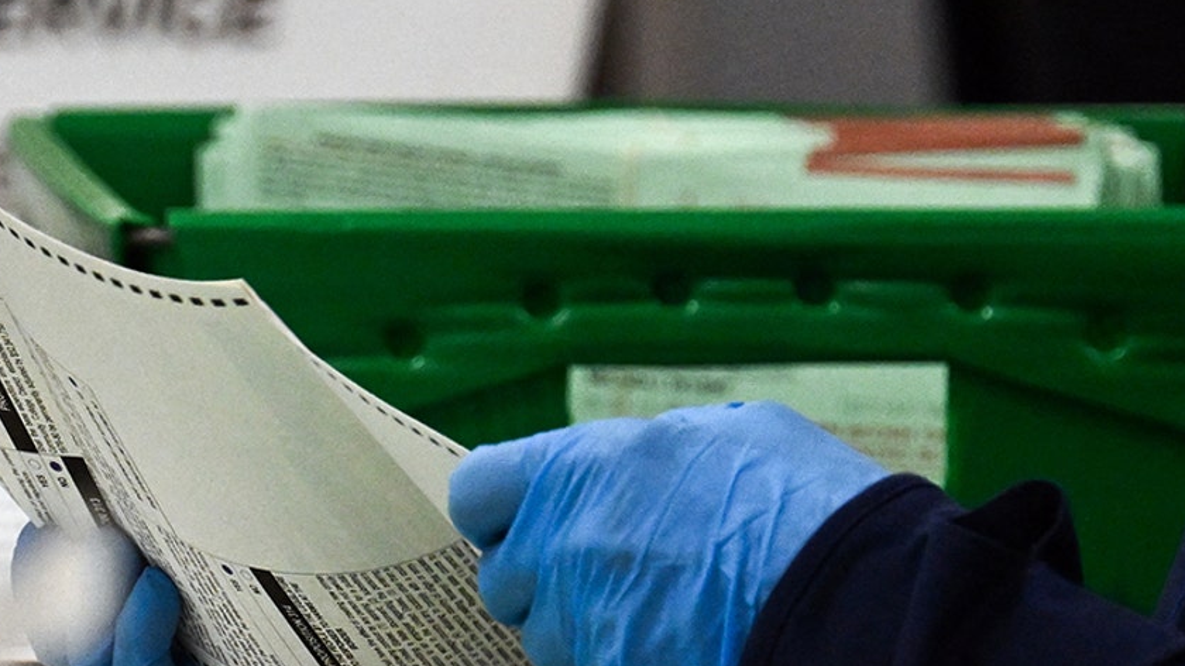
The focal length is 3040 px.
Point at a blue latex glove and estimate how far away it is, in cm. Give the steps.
Location: (651, 546)
Edge pixels: (484, 603), (873, 464)
Size in the image = sqrt((873 - 484)^2 + (603 - 464)^2) = 413 px
Actual size: about 10.5 cm
Distance = focal length * actual size / size in the image = 3040 * 10.5 / 413 = 77.3 cm
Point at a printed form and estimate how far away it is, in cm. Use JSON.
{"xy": [191, 449], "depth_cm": 76.7}
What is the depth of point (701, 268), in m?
1.113
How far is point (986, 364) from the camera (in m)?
1.103
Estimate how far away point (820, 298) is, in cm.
111.6
